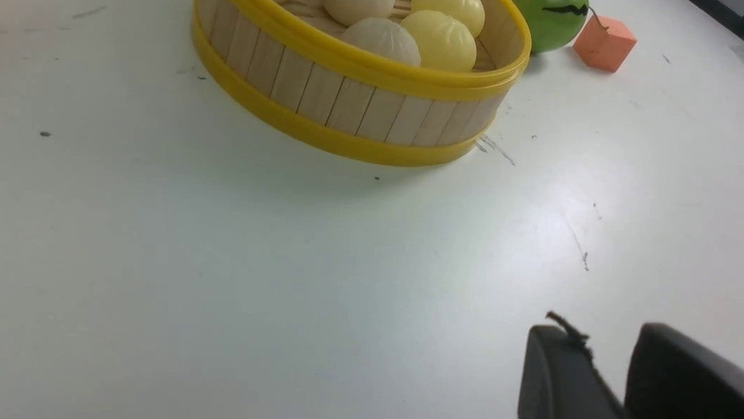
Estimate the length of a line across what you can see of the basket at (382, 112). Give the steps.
Actual size ≈ 20.9 cm
Edges: (200, 56), (528, 56)
Apparent size = 528 - 200 = 328 px
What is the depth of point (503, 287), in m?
0.354
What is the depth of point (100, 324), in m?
0.255
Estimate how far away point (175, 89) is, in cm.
37.2
